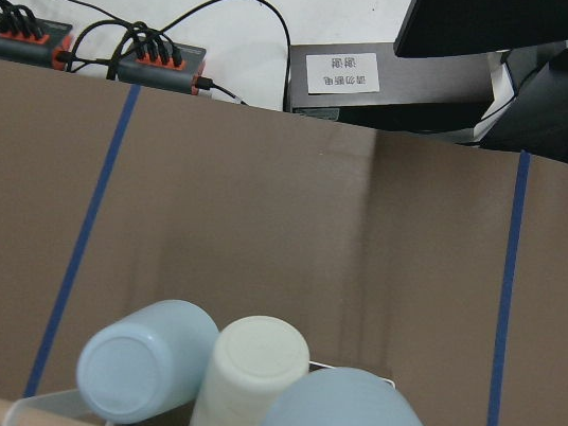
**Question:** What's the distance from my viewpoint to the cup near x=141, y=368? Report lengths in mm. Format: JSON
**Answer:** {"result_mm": 277}

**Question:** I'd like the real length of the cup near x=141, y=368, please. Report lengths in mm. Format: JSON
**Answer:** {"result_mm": 98}

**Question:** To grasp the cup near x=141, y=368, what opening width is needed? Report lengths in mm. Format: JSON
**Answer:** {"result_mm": 59}

